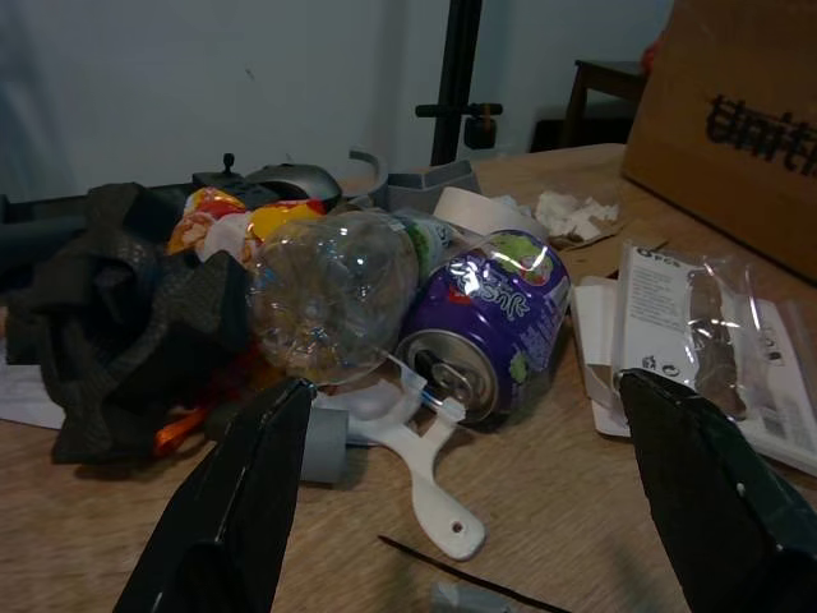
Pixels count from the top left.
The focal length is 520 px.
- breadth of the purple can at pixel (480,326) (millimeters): 70
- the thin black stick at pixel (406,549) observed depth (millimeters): 188
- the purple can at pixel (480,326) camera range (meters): 0.227
